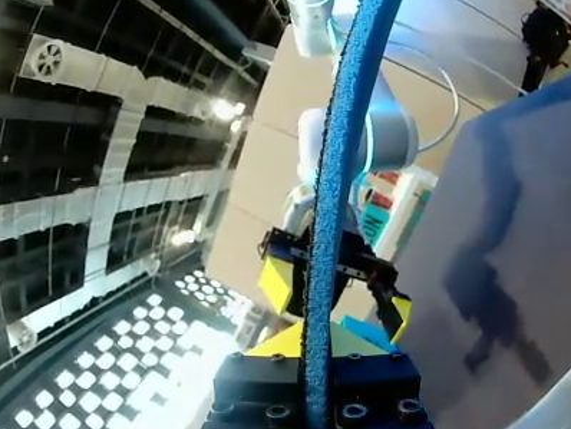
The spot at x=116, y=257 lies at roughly six hundred sixty-seven centimetres from the camera.
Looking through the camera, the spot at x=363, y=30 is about six centimetres away.
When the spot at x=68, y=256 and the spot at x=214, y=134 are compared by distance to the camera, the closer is the spot at x=68, y=256.
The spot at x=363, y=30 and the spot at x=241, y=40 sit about seven hundred fifty centimetres from each other.
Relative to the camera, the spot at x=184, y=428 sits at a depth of five hundred forty-two centimetres.
